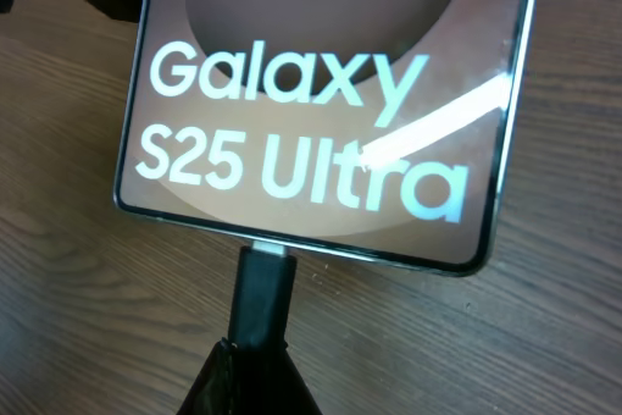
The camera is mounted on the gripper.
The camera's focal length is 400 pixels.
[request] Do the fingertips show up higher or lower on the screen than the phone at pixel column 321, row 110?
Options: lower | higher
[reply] lower
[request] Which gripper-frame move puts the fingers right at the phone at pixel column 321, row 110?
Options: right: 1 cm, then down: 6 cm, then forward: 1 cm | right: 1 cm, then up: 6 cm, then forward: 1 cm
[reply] right: 1 cm, then up: 6 cm, then forward: 1 cm
